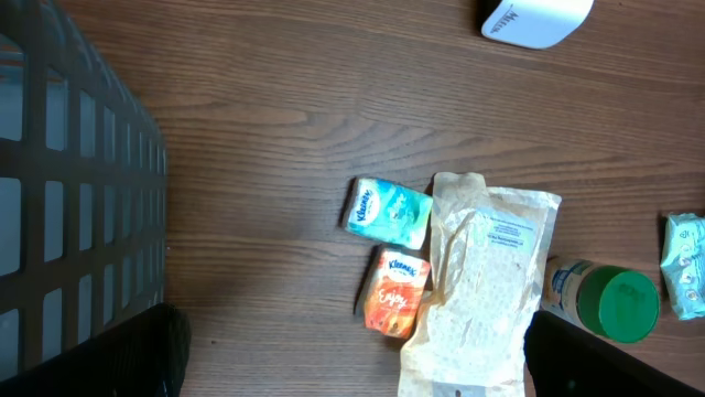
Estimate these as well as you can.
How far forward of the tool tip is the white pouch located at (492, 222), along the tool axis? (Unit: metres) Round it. 0.22m
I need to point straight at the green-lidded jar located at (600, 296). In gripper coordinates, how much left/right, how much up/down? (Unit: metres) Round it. 0.22m right; 0.14m down
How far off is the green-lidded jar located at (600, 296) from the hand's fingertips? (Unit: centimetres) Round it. 31cm
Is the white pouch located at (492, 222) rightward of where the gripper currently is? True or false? true
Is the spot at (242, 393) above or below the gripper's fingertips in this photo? below
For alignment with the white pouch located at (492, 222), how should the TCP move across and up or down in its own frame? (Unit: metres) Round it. 0.13m right; 0.10m down
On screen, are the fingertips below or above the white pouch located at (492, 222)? below
